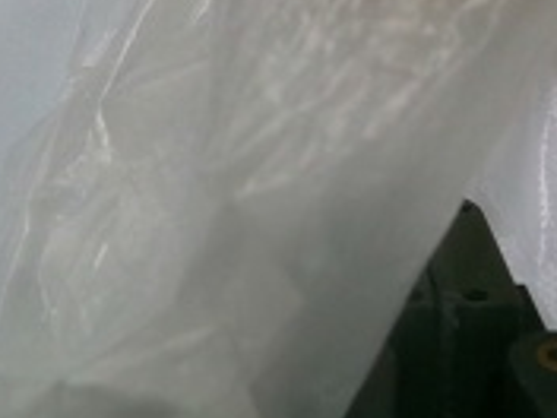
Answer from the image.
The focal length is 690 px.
- the surface at (413, 318) observed depth: 0.076 m
- distance from camera to the surface at (431, 261): 0.086 m
- direct distance the surface at (431, 261)–the surface at (469, 267): 0.005 m
- depth at the surface at (387, 327): 0.078 m
- the surface at (517, 327) distance from viewpoint: 0.075 m
- true distance the surface at (517, 327) to the surface at (387, 327): 0.015 m
